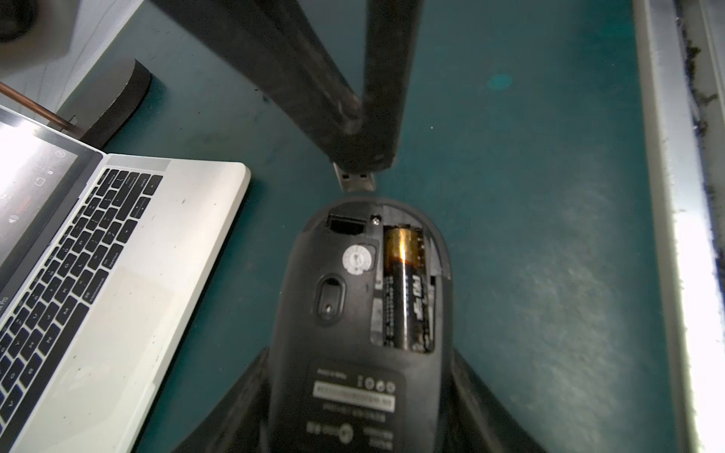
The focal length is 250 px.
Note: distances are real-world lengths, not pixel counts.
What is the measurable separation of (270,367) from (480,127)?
5.18 inches

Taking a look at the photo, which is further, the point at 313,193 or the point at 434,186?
the point at 313,193

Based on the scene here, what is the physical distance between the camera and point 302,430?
62 millimetres

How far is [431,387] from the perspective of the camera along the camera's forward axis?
0.210 feet

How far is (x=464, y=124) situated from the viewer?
0.131 metres

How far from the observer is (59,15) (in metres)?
0.429

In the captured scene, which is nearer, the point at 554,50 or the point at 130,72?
the point at 554,50

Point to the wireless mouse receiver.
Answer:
(355, 182)

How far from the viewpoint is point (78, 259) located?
200 millimetres

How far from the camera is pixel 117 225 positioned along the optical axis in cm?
19.9

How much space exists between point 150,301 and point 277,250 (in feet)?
0.292

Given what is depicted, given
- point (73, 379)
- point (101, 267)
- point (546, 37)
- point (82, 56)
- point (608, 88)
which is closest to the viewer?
point (608, 88)

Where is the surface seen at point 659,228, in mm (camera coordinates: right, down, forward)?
(105, 3, 89)

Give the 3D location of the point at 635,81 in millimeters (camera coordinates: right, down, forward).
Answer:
(120, -56, 110)

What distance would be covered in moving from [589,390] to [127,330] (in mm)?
227

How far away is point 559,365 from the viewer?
0.278 feet

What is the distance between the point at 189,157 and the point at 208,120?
0.036 m

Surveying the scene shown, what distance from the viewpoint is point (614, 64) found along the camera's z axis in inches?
4.54

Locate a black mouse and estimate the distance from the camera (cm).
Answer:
(352, 313), 7.1 cm
